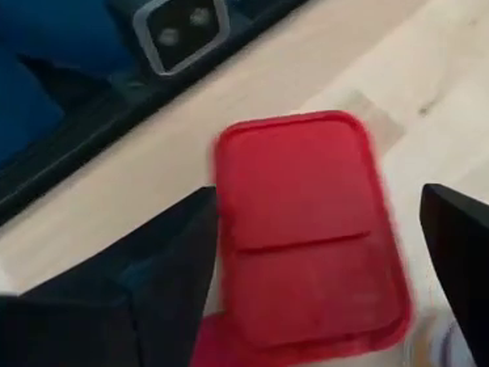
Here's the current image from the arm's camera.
Operator: Check the distance from my fingertips to the red lid at (306, 227). Answer in centimetres.
Robot: Something like 0.6 centimetres.
